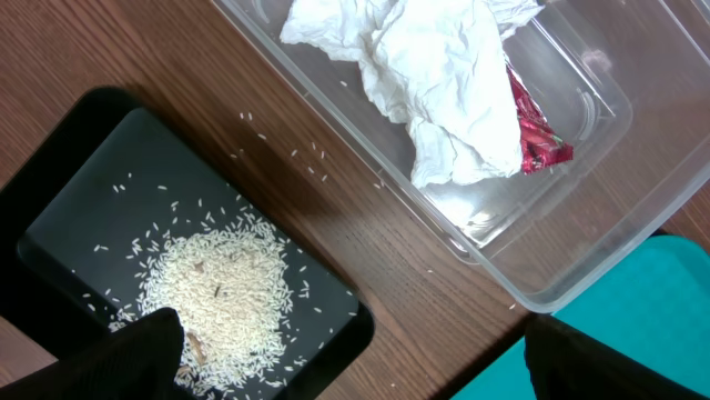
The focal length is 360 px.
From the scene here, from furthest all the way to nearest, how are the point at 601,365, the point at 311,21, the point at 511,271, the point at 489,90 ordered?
the point at 511,271, the point at 311,21, the point at 489,90, the point at 601,365

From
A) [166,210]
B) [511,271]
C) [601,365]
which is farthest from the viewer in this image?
[511,271]

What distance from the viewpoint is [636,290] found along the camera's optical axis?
12.68 inches

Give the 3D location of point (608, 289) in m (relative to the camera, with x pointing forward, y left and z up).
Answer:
(0.321, -0.227, -0.079)

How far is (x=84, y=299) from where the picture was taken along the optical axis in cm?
29.9

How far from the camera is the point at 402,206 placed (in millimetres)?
305

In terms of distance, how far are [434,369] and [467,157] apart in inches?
7.63

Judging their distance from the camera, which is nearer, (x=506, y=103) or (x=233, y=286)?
(x=506, y=103)

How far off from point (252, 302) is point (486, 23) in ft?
0.890

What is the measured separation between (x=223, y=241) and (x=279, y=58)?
0.153 m

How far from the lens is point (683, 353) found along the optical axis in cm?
33.2

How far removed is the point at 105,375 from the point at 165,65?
277mm

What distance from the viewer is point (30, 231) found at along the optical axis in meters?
0.290

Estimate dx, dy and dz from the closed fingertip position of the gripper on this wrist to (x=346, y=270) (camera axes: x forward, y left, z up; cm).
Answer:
(21.5, 0.7, -2.6)

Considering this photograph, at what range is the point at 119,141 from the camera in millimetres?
284

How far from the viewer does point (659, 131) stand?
1.008ft

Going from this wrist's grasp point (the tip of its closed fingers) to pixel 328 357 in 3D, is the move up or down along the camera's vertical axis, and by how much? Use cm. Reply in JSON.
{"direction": "down", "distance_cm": 10.1}

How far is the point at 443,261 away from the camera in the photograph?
31.3 cm

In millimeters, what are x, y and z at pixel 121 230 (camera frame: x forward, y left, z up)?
(293, 192, -24)

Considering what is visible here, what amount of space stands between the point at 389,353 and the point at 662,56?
1.129ft

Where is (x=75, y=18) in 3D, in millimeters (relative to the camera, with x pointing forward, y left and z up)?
(276, 216, 141)

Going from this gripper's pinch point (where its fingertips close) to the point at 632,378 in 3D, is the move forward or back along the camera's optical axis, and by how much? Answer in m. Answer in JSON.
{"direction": "back", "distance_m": 0.033}

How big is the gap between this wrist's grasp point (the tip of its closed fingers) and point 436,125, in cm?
19.0

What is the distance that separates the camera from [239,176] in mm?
296

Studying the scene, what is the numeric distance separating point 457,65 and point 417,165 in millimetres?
74

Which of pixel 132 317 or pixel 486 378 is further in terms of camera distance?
pixel 486 378

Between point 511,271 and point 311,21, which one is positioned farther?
point 511,271
